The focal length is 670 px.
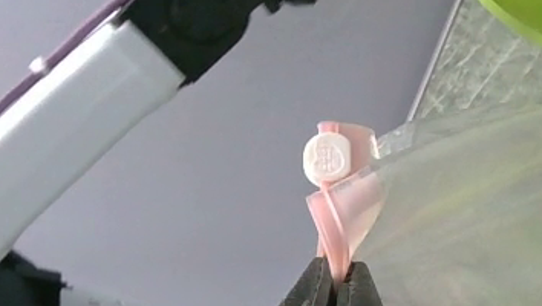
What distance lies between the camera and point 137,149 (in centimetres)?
76.3

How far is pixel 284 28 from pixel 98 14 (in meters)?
0.359

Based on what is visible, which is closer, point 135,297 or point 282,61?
point 282,61

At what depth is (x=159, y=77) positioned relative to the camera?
1.272 feet

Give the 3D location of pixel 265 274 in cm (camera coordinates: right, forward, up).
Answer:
(-0.5, 86.4, -15.8)

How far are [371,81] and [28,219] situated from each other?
1.504ft

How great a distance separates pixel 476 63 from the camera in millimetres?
635

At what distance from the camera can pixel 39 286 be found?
45.5 centimetres

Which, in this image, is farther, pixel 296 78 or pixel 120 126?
pixel 296 78

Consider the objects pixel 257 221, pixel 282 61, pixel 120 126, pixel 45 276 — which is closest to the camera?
pixel 120 126

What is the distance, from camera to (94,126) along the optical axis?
0.396 m

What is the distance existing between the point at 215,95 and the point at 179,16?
374 millimetres

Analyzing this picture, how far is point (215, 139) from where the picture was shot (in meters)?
0.772

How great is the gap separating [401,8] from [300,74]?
0.441ft

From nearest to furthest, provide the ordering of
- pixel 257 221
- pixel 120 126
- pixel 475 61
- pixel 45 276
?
pixel 120 126, pixel 45 276, pixel 475 61, pixel 257 221

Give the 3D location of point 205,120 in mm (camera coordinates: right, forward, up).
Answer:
(-70, 761, 36)

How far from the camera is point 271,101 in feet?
2.502

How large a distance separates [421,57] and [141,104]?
17.88 inches

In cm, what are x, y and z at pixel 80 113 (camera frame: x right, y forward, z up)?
(-10.5, 39.1, 2.1)

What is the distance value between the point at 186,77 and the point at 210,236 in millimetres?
459

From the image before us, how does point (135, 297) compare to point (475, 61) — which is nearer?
point (475, 61)

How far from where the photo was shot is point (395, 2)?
73.2 cm

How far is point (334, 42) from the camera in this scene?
74.3 centimetres
